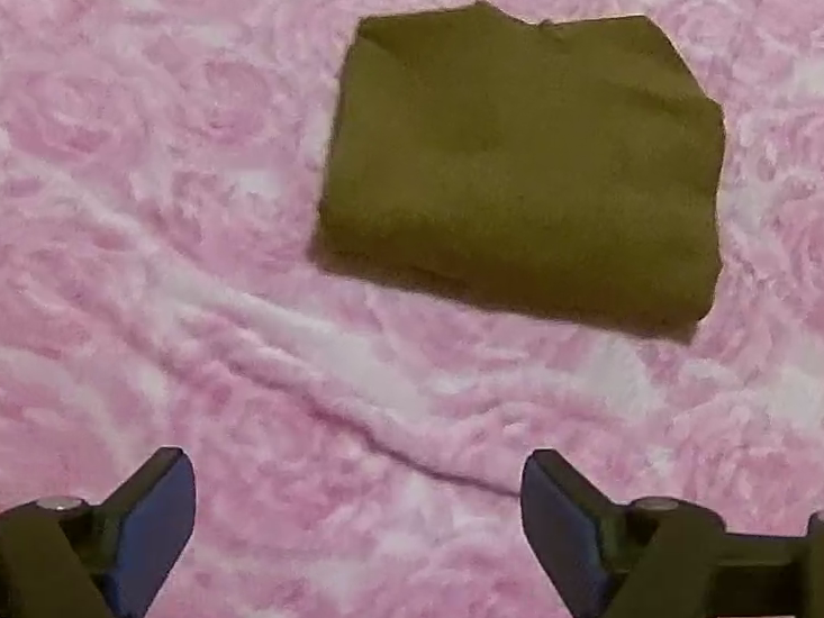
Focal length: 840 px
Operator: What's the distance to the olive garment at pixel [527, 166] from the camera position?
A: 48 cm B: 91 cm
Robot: A: 48 cm
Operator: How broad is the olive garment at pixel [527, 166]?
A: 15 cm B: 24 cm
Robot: B: 24 cm
